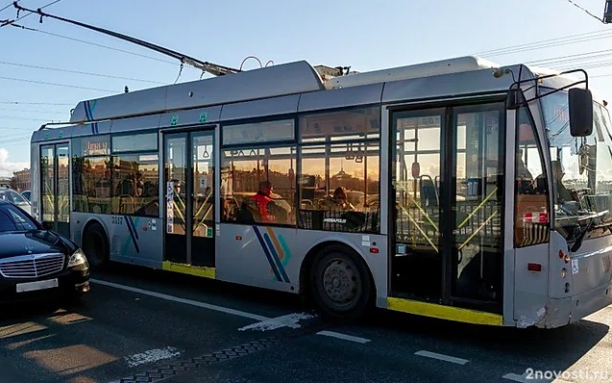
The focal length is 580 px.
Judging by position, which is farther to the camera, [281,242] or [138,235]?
[138,235]

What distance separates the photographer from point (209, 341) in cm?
662

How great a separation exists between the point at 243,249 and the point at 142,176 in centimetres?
288

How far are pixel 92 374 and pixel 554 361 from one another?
4.53 metres

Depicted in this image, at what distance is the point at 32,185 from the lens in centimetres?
1339

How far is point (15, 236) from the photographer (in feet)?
27.5

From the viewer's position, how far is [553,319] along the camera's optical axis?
5.84m

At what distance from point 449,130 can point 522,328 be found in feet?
7.77

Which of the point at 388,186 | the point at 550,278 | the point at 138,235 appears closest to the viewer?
the point at 550,278

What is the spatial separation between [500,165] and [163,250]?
19.9ft

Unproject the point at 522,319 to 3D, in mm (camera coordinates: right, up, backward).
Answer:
(2205, -1308, -5932)

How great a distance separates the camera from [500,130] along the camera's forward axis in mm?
6131

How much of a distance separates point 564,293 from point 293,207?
3592 mm

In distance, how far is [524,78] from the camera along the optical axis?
6021 mm

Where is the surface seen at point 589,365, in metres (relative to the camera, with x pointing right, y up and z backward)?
(2.78, -1.70, -5.70)

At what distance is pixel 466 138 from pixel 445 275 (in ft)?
5.04

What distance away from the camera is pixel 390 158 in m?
6.97

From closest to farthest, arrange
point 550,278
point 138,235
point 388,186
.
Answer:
point 550,278 < point 388,186 < point 138,235

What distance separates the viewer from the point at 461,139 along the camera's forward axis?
6.40m

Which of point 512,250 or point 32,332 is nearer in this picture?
point 512,250

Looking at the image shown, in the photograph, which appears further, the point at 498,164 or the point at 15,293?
the point at 15,293

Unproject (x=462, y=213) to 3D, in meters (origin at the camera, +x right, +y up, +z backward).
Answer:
(1.72, -0.24, -6.37)

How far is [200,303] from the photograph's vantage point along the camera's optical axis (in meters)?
8.61
